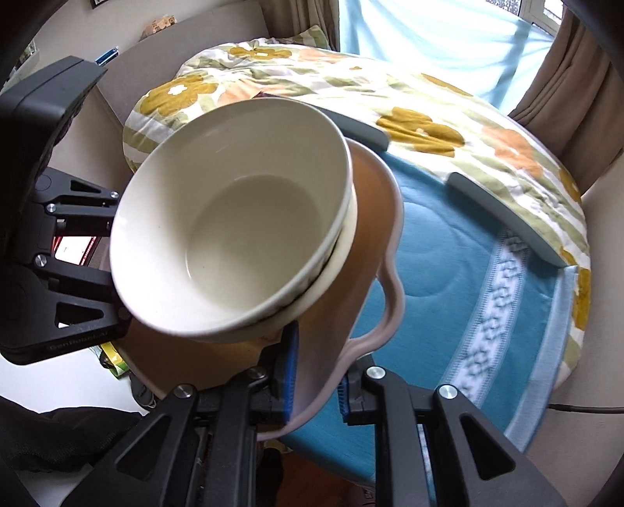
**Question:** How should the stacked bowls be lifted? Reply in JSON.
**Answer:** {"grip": "hold the rim gently but firmly", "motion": "lift slowly straight up", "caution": "they may be breakable, so avoid knocking them together"}

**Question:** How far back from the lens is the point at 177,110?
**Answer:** 63.3 cm or so.

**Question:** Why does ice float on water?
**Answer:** Ice is less dense than liquid water.

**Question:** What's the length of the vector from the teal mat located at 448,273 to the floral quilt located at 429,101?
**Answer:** It's about 83.3 cm.

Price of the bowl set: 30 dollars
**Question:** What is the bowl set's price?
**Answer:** 30 dollars

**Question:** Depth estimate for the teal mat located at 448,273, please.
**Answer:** The camera is 27.2 cm from the teal mat located at 448,273.

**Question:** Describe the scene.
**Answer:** Black grippers surround a stack of pale bowls resting in a pinkish, handled tray or basin. Behind it is a bed with a floral quilt and a blue textile, near a window with brown curtains.

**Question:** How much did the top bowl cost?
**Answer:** Can't tell from the photo.

